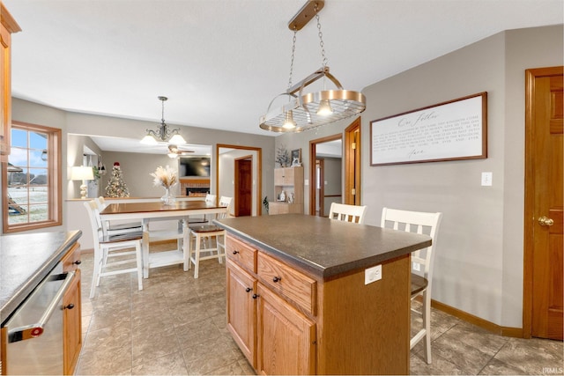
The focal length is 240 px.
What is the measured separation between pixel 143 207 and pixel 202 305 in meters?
1.61

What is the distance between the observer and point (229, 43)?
2068 mm

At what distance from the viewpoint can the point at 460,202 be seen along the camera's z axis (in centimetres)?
214

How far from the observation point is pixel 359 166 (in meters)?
3.41

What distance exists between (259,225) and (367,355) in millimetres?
949

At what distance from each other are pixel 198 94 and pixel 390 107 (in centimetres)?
241

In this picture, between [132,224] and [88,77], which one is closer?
[88,77]

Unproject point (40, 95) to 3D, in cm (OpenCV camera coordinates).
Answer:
(-319, -122, 321)

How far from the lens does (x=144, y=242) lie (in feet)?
9.96

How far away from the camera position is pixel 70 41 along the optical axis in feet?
6.61

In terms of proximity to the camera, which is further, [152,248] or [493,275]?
[152,248]

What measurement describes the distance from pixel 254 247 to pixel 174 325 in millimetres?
1267

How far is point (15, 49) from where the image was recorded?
2127 millimetres

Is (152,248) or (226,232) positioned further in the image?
(152,248)

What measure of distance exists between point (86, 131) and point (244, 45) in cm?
354

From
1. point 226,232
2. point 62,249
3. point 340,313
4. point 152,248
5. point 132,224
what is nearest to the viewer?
point 340,313

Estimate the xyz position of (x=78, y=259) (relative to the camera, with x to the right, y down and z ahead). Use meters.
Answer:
(-1.30, 0.46, 1.56)

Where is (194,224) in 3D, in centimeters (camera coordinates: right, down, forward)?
(-127, 54, 352)

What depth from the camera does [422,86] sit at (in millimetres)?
2410

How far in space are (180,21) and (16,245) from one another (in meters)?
1.73

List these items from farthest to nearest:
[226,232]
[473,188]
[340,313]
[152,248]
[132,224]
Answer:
[152,248], [132,224], [473,188], [226,232], [340,313]

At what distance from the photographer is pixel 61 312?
1.11 m

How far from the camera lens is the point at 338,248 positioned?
114cm
